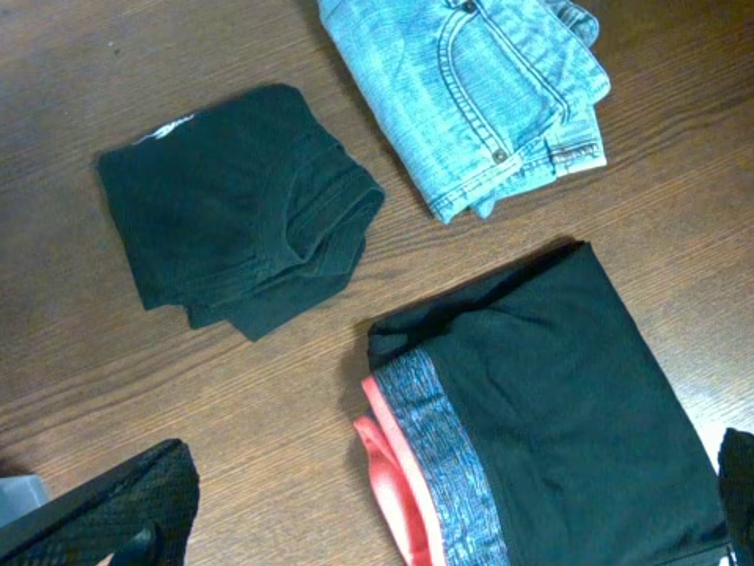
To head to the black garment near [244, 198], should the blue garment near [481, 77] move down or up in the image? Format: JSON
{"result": "down"}
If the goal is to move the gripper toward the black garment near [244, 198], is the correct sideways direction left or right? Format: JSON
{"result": "left"}
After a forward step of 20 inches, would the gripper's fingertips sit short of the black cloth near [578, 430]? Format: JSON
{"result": false}
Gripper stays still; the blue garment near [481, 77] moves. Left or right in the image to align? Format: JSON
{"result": "left"}
